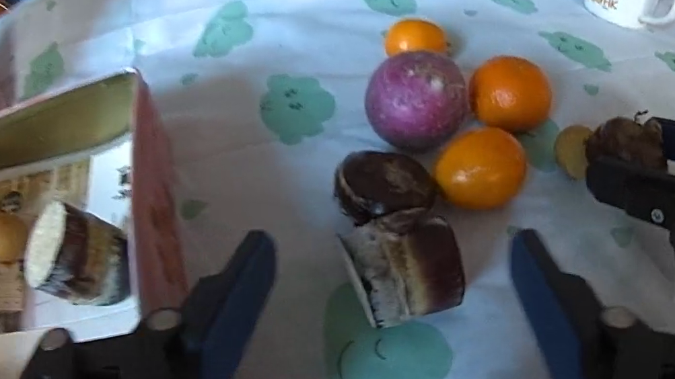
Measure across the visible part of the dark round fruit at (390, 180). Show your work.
True size ≈ 4.0 cm
Edge pixels: (333, 194), (428, 172)
Apparent size = sqrt((428 - 333)^2 + (194 - 172)^2) = 98 px
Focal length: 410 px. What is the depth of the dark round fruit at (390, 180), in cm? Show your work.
Depth = focal length * true size / apparent size = 410 * 4.0 / 98 = 16.7 cm
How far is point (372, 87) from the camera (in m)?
0.193
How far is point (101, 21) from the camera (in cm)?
28.0
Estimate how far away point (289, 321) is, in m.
0.138
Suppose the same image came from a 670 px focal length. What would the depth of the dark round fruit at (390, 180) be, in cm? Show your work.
Depth = focal length * true size / apparent size = 670 * 4.0 / 98 = 27.3 cm
